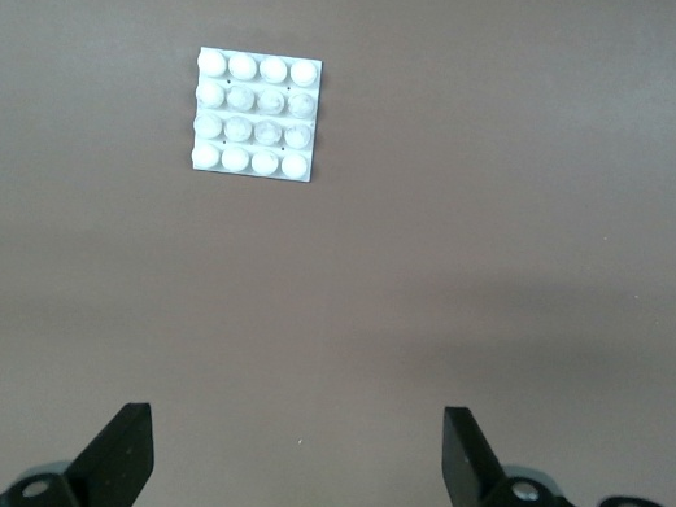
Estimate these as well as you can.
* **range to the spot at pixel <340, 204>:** 54.8 cm.
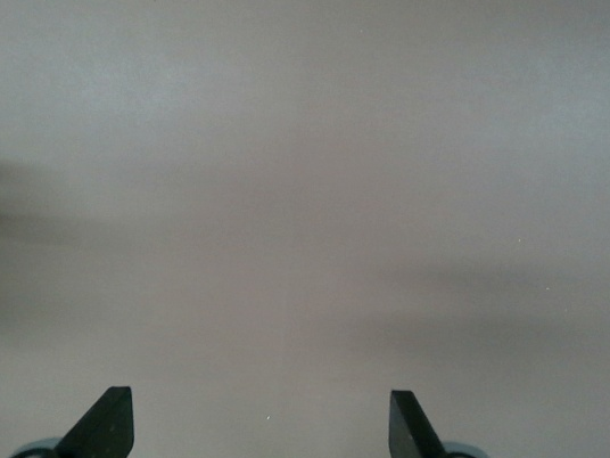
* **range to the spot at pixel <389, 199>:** 57.1 cm.
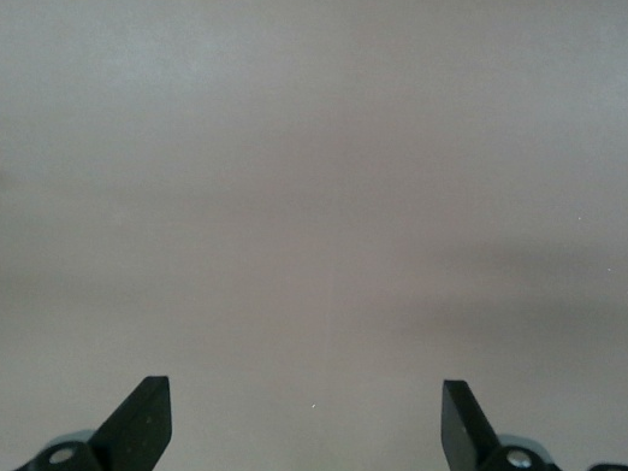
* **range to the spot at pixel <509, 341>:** 59.3 cm.
